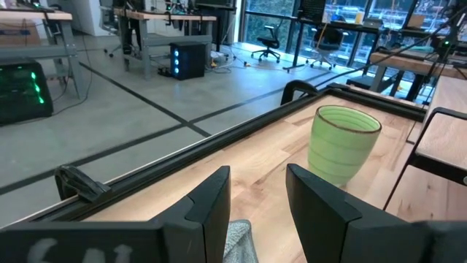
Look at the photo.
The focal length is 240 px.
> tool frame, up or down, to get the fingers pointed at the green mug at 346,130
Down.
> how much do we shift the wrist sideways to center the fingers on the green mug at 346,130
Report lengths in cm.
Right by 12.9 centimetres.
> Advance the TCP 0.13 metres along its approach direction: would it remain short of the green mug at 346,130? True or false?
True.
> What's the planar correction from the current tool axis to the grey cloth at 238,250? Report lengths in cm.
Left by 0.7 centimetres, then down by 13.4 centimetres.
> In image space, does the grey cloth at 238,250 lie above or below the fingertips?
Below.
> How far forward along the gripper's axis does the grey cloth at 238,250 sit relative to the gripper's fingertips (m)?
0.084 metres.
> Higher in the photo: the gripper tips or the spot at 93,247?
The gripper tips.
